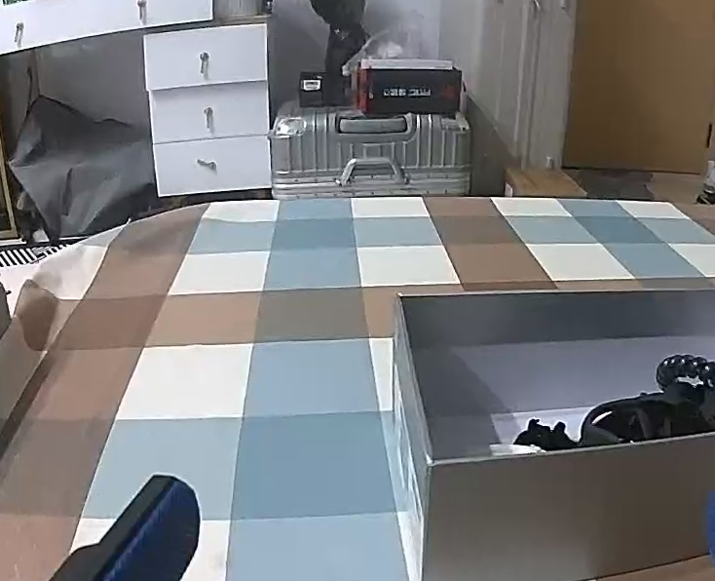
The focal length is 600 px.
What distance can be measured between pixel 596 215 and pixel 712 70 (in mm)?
2055

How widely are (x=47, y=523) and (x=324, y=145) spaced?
4.078ft

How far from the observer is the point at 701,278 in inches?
15.39

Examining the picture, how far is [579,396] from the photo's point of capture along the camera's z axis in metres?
0.256

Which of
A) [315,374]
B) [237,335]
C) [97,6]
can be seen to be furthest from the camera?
[97,6]

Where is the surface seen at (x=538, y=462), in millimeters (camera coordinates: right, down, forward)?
(47, 46, 150)

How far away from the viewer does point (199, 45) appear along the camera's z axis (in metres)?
1.453

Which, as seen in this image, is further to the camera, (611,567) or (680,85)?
(680,85)

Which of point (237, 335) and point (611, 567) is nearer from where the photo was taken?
point (611, 567)

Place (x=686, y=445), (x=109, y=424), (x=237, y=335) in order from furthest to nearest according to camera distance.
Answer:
(x=237, y=335), (x=109, y=424), (x=686, y=445)

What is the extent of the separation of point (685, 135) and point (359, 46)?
1360mm

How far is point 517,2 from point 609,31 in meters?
0.729

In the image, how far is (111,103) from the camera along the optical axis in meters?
1.911

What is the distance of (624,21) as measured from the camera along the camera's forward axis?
188.8cm

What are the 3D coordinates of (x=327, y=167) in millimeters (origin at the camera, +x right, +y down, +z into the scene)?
(-74, -288, 1391)

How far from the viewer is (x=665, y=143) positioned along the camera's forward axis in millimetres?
2113

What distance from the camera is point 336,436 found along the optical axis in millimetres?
255

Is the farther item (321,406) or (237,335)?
(237,335)

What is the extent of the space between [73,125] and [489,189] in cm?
135.7

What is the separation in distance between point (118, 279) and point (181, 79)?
1.259 meters

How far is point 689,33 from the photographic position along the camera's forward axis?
6.267 feet

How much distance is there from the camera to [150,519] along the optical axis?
0.302 ft

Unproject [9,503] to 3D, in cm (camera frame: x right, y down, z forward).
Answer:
(-15.2, 8.6, 21.3)
